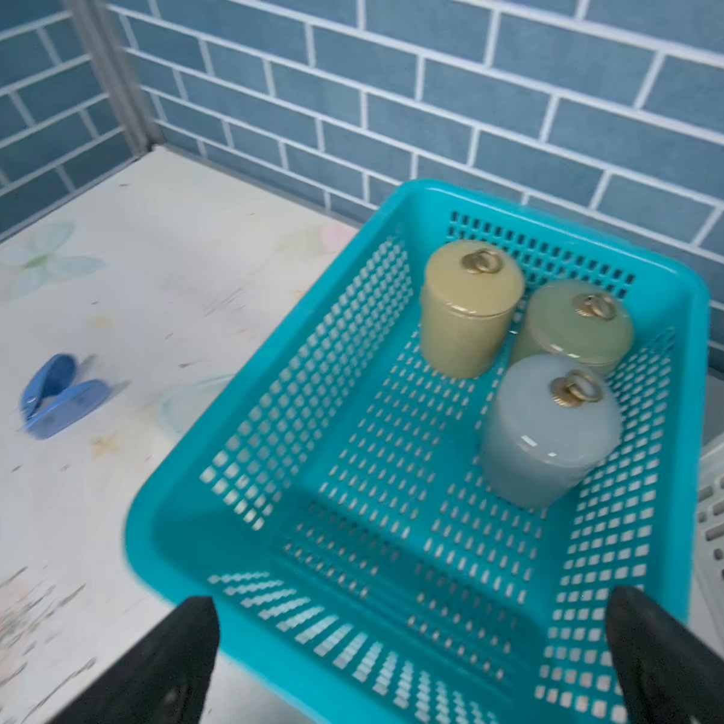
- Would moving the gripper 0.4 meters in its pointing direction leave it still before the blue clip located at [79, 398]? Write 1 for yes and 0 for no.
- 0
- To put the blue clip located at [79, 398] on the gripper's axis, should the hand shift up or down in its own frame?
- For pointing at the blue clip located at [79, 398], the required vertical shift in the gripper frame is down.
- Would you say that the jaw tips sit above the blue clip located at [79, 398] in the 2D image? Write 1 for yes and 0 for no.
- 0.
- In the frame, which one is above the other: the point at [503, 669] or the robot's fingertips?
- The robot's fingertips appear above the point at [503, 669] in the frame.
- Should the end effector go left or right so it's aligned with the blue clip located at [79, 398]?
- That's left.
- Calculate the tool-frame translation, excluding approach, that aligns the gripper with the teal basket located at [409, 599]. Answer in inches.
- Move the gripper 0.3 inches right and 6.6 inches down.
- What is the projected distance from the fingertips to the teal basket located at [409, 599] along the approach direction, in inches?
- 4.9 inches more.
